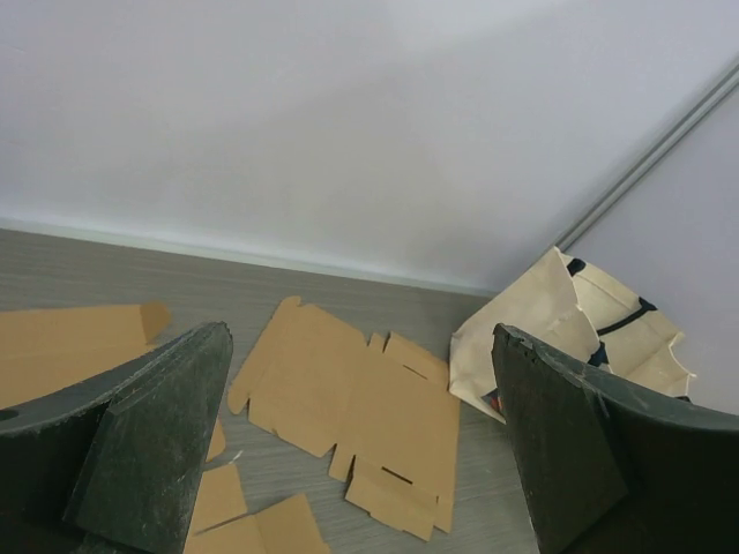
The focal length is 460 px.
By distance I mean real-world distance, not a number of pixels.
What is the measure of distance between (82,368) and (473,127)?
636mm

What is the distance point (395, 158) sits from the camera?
0.727m

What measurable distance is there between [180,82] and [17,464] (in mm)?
590

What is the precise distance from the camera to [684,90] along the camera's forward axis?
0.782 metres

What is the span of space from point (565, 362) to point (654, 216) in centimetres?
90.1

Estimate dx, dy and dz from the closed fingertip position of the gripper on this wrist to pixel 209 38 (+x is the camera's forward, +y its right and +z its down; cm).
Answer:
(37.5, -18.5, -30.0)

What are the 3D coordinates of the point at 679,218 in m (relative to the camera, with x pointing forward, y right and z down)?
(0.813, 0.560, -0.110)

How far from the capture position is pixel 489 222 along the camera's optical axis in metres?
0.907

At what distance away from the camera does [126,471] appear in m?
0.086

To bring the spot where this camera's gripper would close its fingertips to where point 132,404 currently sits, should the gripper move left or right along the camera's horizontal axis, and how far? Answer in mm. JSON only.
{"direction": "left", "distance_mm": 43}

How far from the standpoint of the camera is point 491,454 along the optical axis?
2.378 feet

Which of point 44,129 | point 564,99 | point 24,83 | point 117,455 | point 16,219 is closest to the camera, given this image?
point 117,455

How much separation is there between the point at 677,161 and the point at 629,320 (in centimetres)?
30.8

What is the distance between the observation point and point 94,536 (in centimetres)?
7.7

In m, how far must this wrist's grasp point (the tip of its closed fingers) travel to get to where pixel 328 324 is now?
0.603

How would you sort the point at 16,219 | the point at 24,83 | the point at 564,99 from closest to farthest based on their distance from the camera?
the point at 24,83 < the point at 16,219 < the point at 564,99

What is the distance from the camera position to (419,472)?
2.092 ft

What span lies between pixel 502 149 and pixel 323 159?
0.310 metres

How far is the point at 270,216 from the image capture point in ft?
2.448

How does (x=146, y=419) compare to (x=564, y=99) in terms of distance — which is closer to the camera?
(x=146, y=419)

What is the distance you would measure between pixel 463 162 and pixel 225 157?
38.7 cm

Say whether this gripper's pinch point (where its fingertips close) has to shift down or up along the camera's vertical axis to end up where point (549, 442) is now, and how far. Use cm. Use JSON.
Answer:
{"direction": "down", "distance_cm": 2.0}

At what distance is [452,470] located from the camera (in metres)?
0.668

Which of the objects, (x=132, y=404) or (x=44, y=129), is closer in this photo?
(x=132, y=404)

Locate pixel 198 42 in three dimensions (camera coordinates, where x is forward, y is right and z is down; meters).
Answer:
(0.523, -0.201, -0.277)

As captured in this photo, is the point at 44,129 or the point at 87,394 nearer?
the point at 87,394

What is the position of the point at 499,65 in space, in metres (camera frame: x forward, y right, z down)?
(0.650, 0.186, -0.310)
